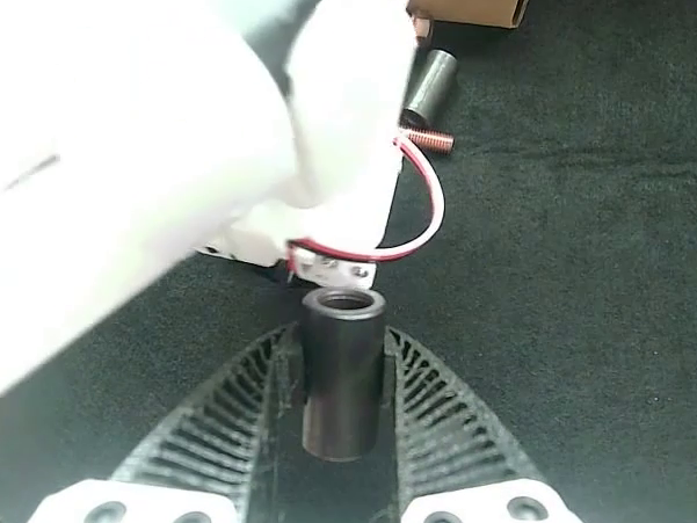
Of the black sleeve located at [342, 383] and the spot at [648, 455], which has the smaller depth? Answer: The black sleeve located at [342, 383].
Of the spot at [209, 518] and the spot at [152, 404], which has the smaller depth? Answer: The spot at [209, 518].
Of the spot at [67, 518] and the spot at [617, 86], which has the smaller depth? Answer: The spot at [67, 518].
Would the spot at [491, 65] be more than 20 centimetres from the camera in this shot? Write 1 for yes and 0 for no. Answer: 1
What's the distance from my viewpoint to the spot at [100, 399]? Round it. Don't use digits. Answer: Twenty-six centimetres.
